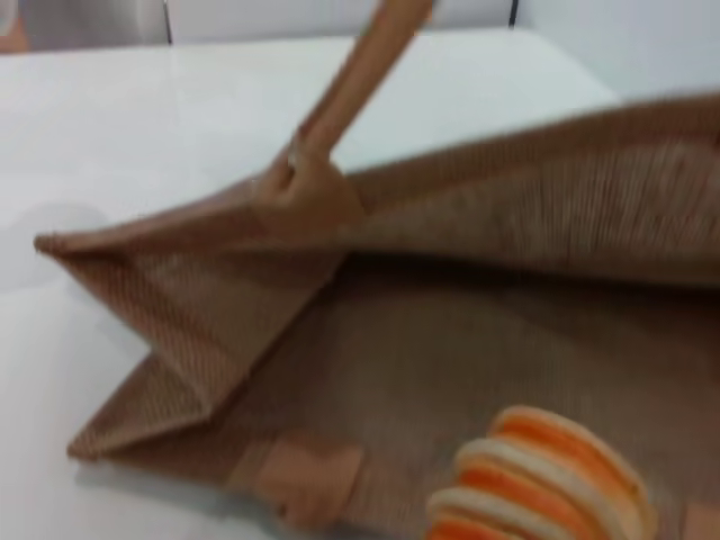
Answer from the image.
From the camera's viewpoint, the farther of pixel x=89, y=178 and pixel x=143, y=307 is pixel x=89, y=178.
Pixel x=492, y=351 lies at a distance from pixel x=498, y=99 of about 34.6 cm.
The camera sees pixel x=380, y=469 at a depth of 29.0 cm.
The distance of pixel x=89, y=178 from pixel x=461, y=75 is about 36.5 cm.
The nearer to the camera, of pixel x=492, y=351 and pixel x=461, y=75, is pixel x=492, y=351.
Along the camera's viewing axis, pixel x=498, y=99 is 62.7 cm out.
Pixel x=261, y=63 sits 67.7 cm from the camera.
